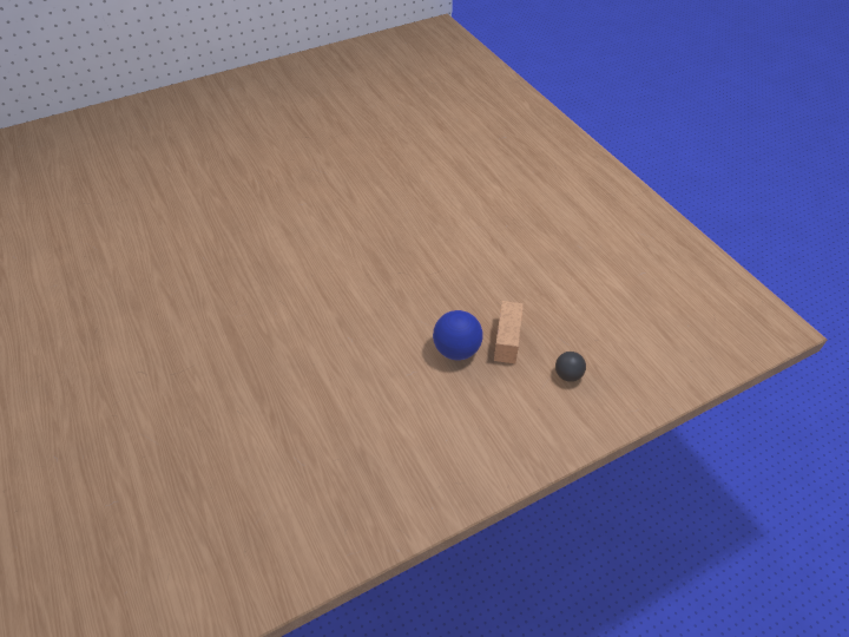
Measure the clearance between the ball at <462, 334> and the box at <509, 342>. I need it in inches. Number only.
0.7
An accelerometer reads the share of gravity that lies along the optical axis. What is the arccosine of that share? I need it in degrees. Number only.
40
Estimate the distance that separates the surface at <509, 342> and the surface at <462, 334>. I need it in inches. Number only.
2.6
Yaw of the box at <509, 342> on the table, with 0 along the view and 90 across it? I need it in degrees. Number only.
10
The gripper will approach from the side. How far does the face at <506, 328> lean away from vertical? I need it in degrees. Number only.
90
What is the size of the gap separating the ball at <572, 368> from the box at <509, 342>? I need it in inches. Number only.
2.0
